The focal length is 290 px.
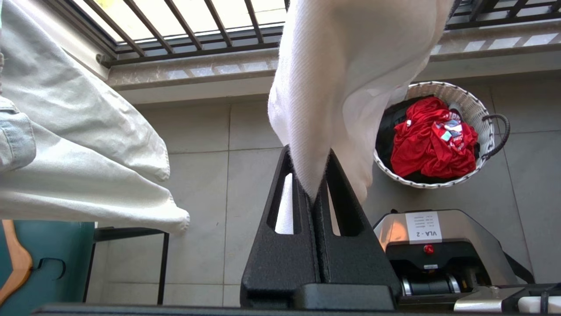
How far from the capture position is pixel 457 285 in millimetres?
1022

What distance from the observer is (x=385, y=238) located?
106.4 cm

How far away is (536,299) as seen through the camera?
14.30 inches

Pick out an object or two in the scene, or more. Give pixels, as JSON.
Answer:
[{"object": "floor", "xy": [197, 145]}, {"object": "red garment", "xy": [432, 145]}, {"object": "laundry basket", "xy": [473, 109]}]

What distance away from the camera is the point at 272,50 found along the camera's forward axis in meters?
1.320

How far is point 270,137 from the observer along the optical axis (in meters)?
1.575
